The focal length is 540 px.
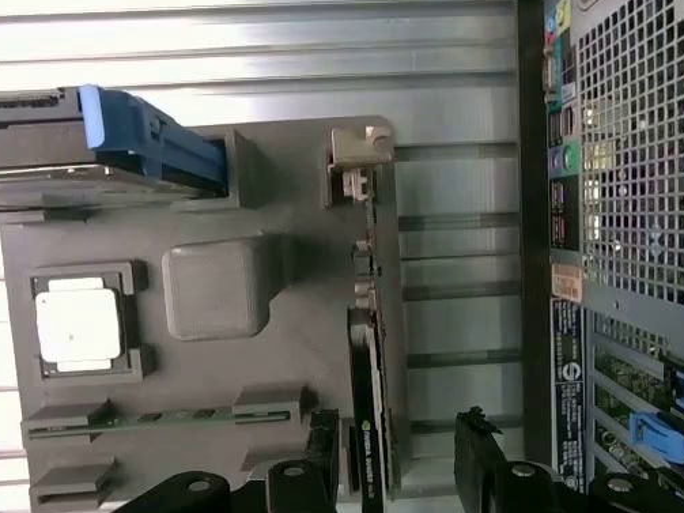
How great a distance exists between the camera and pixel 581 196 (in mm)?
242

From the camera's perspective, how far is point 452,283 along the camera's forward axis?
1.000 ft

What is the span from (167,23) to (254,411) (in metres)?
0.216

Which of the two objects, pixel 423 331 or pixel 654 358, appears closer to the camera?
pixel 654 358

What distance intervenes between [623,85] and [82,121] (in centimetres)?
19.0

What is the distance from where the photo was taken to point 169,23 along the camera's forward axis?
0.300m

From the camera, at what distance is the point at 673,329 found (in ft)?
0.566

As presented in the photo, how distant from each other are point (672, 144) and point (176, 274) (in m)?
0.164

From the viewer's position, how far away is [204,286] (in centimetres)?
16.0

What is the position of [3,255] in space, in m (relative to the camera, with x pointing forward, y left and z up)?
(0.301, 0.184, 0.001)

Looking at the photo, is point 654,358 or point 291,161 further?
point 291,161

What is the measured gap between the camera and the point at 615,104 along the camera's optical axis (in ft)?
0.680

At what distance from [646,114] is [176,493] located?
0.619 feet

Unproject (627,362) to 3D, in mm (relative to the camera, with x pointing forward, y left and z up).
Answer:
(230, -128, -48)

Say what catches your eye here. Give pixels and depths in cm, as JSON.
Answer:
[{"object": "gpu", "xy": [366, 404], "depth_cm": 22.7}]

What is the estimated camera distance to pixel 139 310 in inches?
11.86

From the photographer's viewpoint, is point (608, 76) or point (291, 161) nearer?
point (608, 76)

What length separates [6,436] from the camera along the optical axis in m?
0.319
